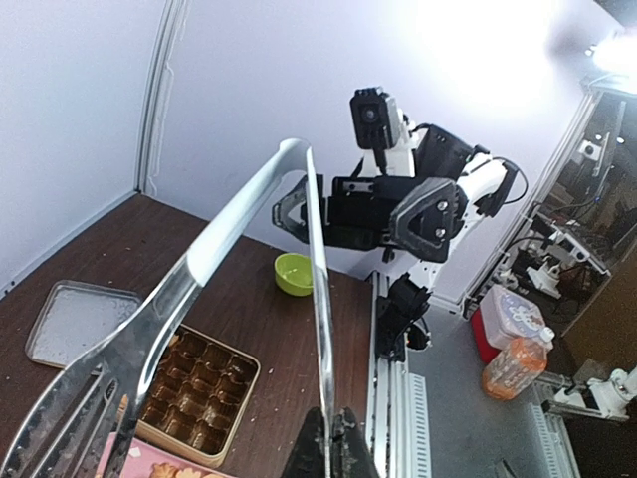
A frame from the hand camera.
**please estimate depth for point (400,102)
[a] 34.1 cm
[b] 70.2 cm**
b

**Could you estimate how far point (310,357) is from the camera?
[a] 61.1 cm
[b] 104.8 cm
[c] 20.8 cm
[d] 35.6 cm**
a

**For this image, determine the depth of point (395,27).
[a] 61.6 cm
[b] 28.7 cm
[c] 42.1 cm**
a

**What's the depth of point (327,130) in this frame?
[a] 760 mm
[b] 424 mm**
a

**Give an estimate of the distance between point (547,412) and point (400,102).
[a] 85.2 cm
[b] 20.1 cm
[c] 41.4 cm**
a

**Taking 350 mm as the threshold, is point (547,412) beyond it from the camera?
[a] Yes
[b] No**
a

